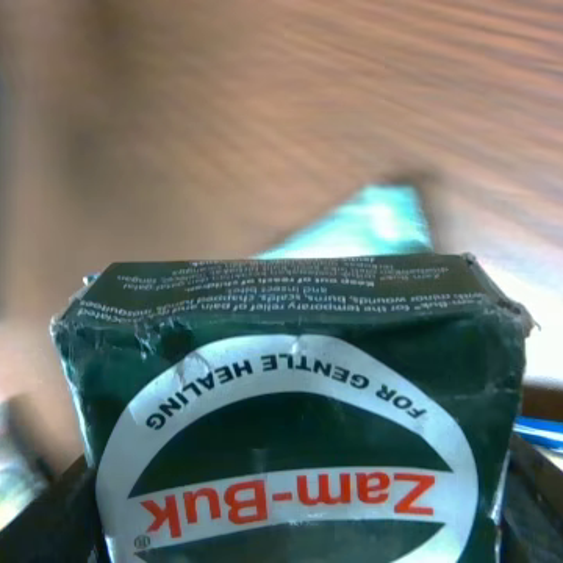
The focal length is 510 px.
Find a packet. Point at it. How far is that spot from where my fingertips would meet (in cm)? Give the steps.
Where the fingertips would meet: pixel (279, 465), depth ≈ 9.5 cm
Packet: pixel (296, 385), depth ≈ 6.5 cm
Forward = object depth − fingertip depth = 6.5 − 9.5 = -3.0 cm
Right of the fingertips ≈ 0.2 cm
Down from the fingertips ≈ -2.1 cm
Distance = √(forward² + right² + down²) = √((-3.0)² + 0.2² + (-2.1)²) = 3.7 cm
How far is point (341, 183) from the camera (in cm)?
21.9
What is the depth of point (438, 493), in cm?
6.9
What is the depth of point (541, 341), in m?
0.176
